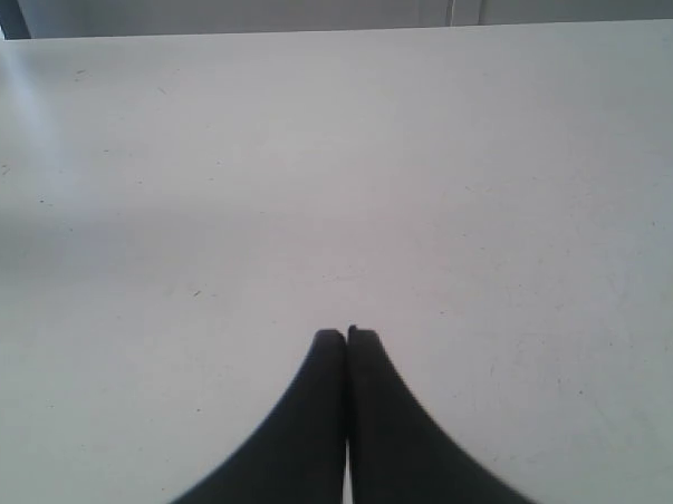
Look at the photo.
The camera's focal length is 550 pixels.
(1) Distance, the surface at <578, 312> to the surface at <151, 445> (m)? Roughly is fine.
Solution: 0.23 m.
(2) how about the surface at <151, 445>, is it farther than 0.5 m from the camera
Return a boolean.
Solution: False
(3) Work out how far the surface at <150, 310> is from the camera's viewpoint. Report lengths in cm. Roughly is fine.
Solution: 32 cm.
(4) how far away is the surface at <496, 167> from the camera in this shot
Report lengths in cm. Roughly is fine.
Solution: 43 cm.
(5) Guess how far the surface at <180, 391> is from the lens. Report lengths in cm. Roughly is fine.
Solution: 28 cm.
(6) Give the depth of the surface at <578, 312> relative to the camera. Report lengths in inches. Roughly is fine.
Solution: 12 in.
